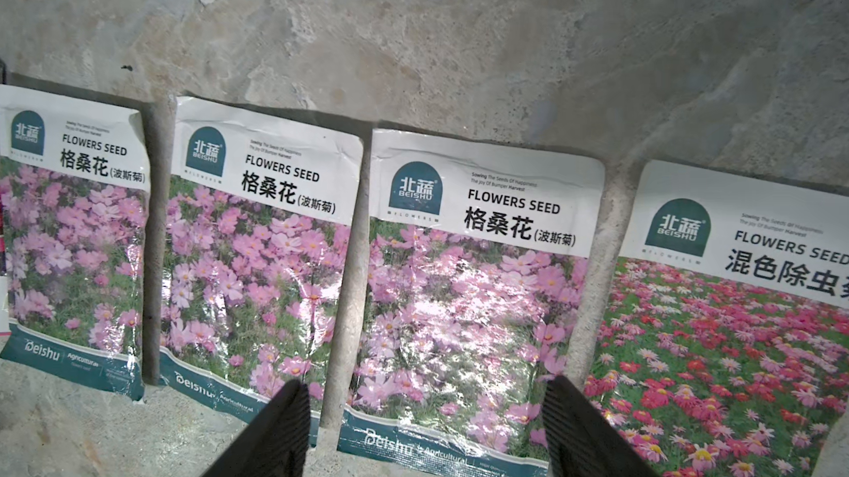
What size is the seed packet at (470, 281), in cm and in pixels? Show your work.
Actual size ≈ 17.6 cm
Edge pixels: (444, 475), (490, 144)
Size in pixels = sqrt((490 - 444)^2 + (475 - 144)^2) = 334 px
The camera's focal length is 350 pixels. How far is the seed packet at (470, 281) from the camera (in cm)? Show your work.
Depth = focal length * actual size / size in pixels = 350 * 17.6 / 334 = 18.4 cm
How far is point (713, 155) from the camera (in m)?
0.15
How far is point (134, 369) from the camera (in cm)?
22.3
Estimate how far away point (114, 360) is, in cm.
22.4
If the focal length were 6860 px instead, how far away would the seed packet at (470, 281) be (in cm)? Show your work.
Depth = focal length * actual size / size in pixels = 6860 * 17.6 / 334 = 361.5 cm
